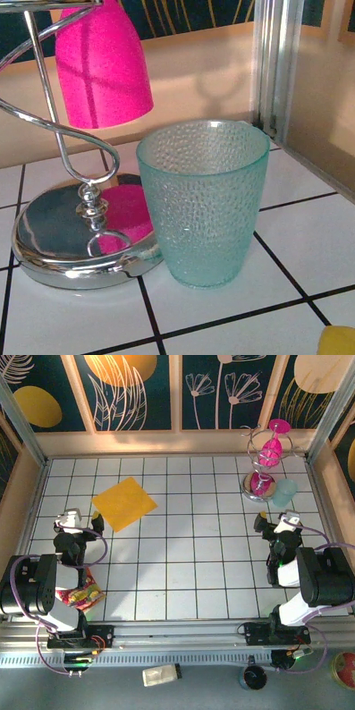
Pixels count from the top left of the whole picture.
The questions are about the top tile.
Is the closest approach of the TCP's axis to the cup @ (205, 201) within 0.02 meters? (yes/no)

no

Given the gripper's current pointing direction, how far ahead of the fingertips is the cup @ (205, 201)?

0.115 meters

